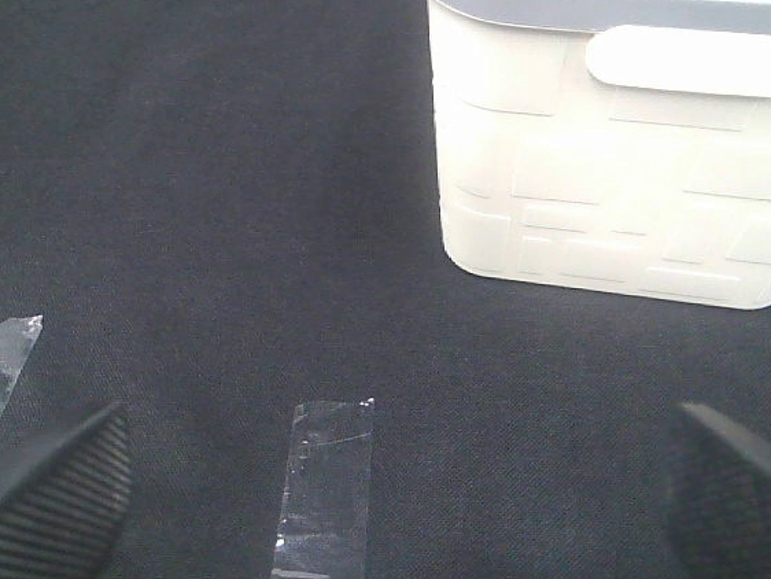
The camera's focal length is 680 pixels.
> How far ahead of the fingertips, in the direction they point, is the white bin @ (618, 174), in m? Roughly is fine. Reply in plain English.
Moving straight along its axis, the tool tip reaches the level of the white bin @ (618, 174) after 0.22 m.
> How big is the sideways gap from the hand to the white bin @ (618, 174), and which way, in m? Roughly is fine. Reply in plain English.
The side offset from the fingertips to the white bin @ (618, 174) works out to 0.11 m to the right.
